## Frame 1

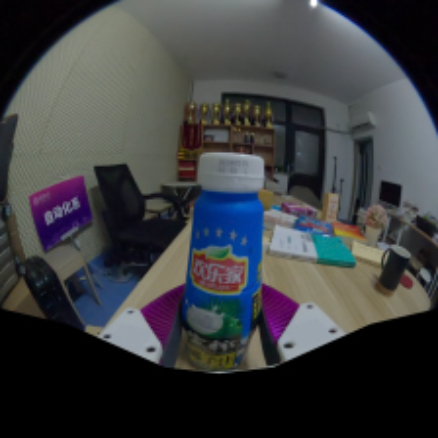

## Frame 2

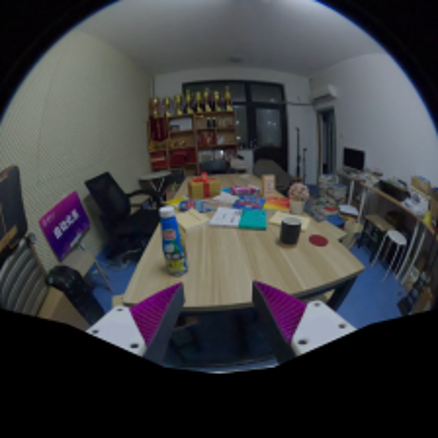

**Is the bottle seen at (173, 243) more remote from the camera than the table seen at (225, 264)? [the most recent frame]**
Nope.

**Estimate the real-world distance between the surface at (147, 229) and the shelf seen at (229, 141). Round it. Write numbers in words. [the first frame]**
Two hundred forty-four centimetres.

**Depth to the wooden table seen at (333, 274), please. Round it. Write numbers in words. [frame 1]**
Thirty-two centimetres.

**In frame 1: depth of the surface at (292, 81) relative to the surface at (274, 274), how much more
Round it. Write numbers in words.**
Two hundred twenty-seven centimetres.

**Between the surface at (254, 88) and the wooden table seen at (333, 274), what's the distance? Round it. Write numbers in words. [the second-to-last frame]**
Three hundred eighty centimetres.

